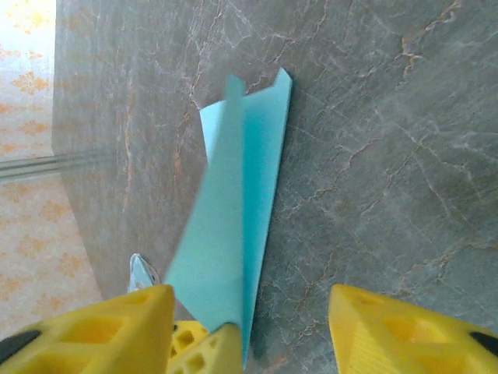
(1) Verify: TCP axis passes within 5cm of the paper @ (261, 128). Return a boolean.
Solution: True
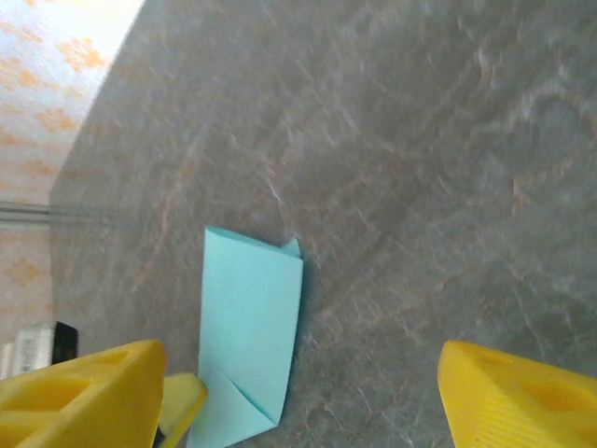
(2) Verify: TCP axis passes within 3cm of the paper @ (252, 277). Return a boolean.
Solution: False
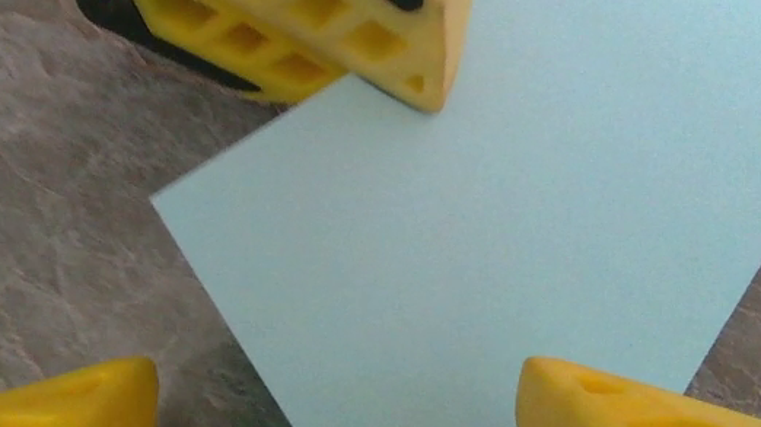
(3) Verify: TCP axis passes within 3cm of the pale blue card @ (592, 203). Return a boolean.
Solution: False
